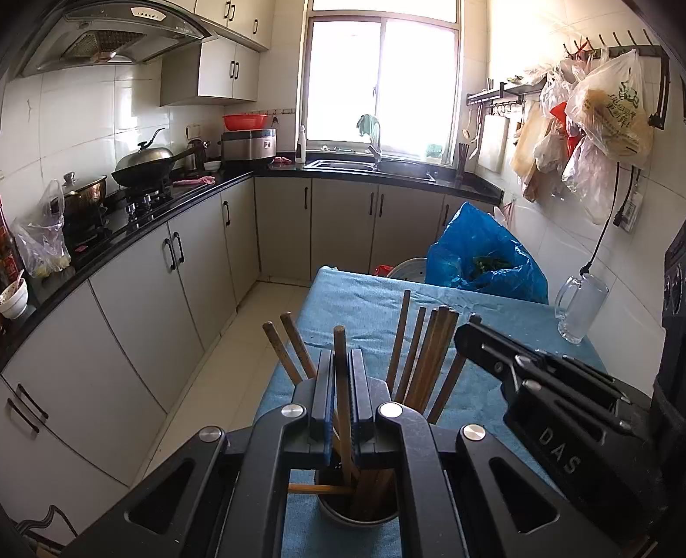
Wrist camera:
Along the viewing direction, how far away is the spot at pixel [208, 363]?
46.4in

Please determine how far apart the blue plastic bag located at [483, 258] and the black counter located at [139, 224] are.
46.5in

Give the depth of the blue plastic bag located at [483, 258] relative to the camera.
32.7in

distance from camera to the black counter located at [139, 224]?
27.5in

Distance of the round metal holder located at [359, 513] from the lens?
6.9in

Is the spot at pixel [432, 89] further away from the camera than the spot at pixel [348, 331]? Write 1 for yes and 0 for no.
1

